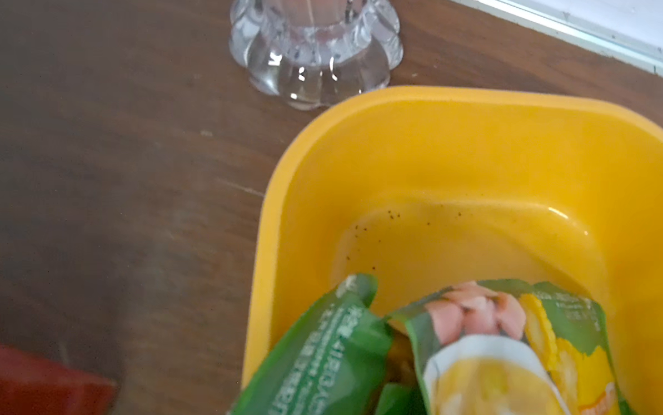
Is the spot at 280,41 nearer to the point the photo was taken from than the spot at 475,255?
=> nope
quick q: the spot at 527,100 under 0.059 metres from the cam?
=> nope
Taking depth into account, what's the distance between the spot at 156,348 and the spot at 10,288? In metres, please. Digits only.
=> 0.061
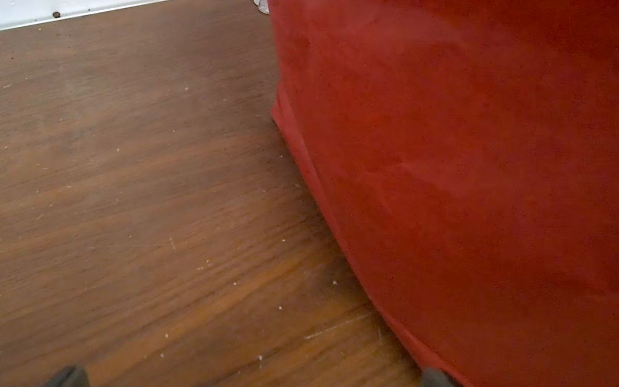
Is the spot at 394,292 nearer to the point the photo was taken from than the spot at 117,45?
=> yep
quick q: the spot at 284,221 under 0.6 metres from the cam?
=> yep
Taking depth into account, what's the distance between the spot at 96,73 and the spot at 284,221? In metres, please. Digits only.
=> 0.224
